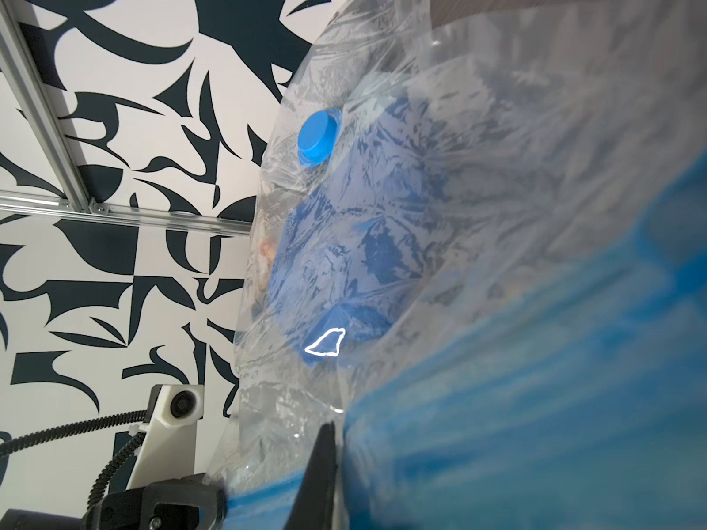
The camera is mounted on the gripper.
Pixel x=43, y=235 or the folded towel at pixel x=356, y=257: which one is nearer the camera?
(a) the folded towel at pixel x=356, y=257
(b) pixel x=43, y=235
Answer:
(a)
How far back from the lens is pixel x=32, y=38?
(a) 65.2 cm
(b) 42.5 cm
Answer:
(b)
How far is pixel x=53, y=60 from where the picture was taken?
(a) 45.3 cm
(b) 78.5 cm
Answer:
(a)
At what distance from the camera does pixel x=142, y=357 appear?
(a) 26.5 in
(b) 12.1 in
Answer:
(a)
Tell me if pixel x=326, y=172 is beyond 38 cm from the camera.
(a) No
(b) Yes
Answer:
(a)
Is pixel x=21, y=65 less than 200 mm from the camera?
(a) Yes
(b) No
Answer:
(b)
